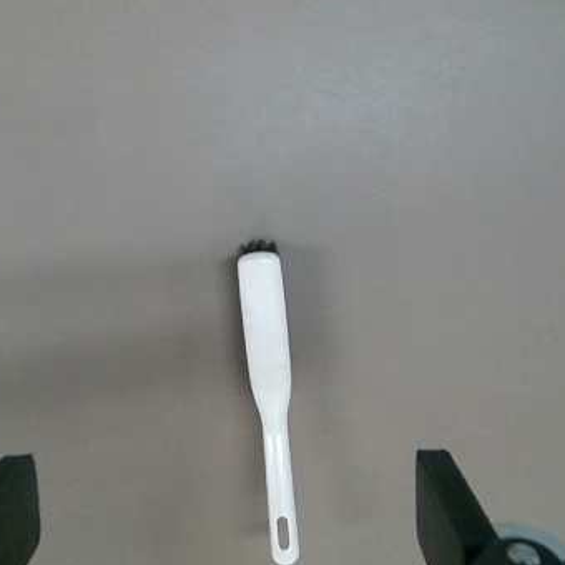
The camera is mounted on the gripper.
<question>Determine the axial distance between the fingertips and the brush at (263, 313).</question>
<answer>~407 mm</answer>
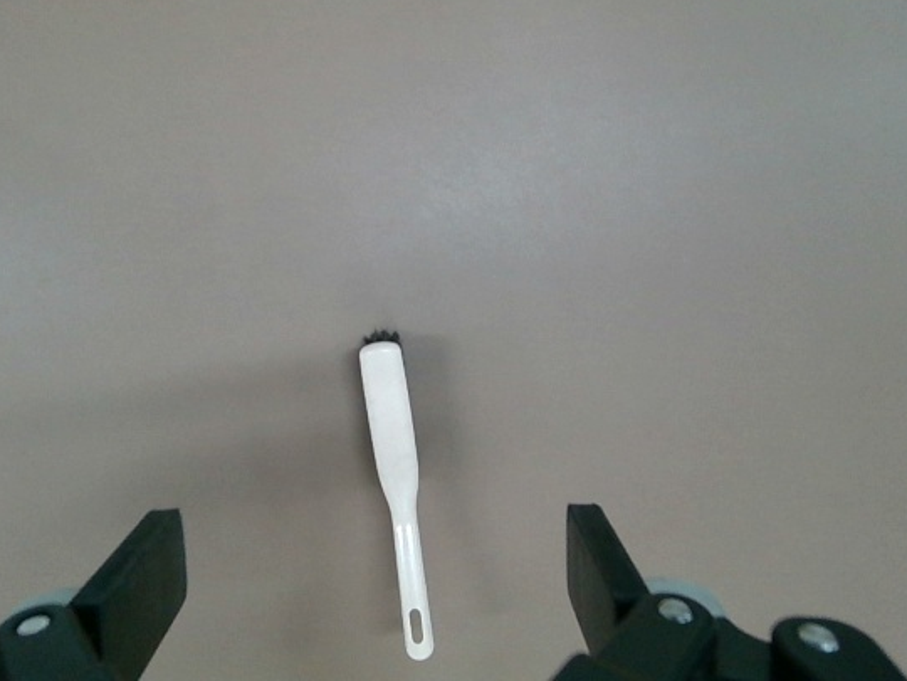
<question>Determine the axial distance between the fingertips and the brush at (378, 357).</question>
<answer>~417 mm</answer>
